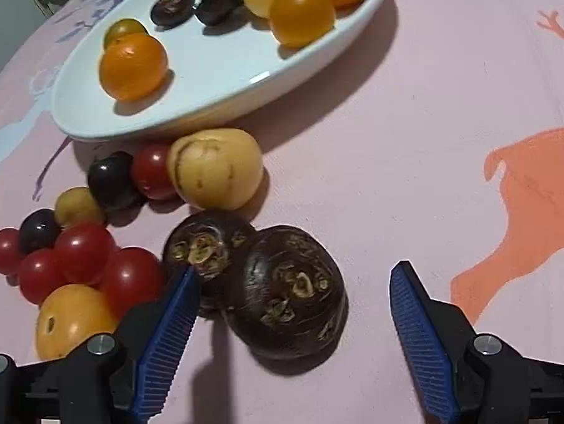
[request] Looking at this photo, what's the depth of the white oval plate near <194, 114>?
[reply] 16.4cm.
[request] Tell me how far into the scene the striped yellow fruit near <216, 168> sits, measured from the camera.
[reply] 14.6cm.
[request] Width of the striped yellow fruit near <216, 168> please.
[reply] 4.1cm.
